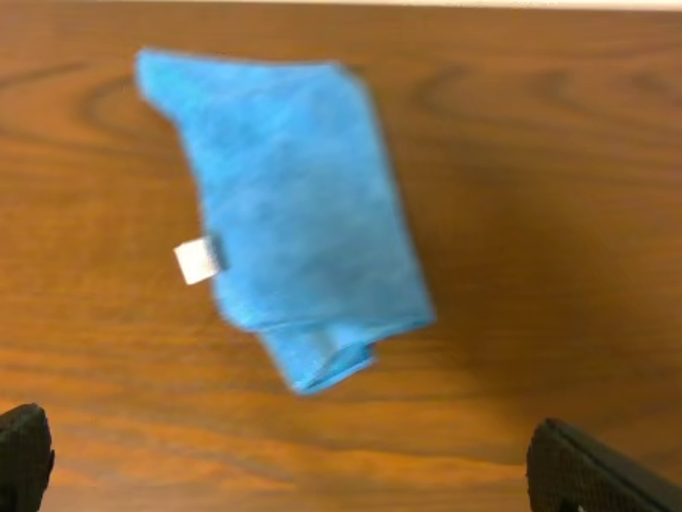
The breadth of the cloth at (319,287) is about five inches.
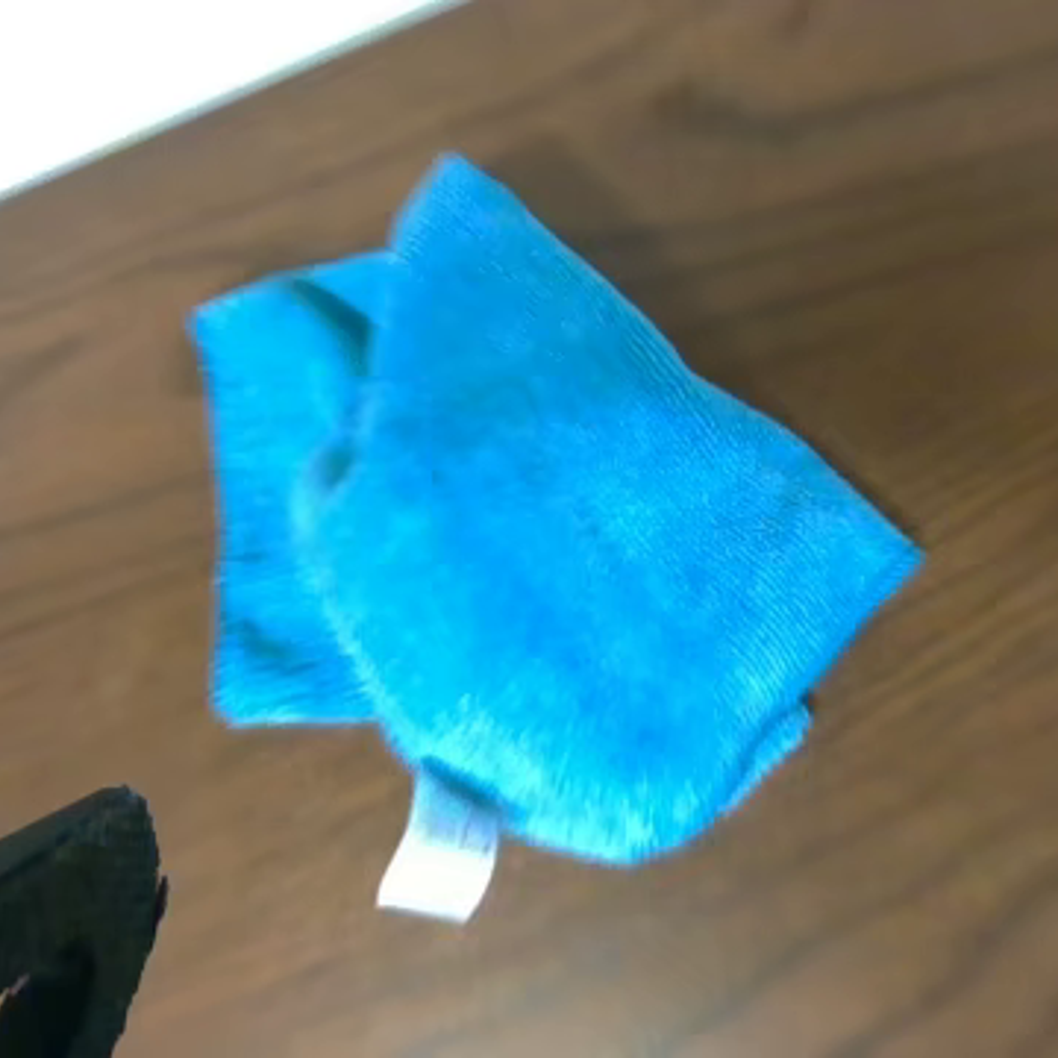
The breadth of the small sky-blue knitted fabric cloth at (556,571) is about five inches.
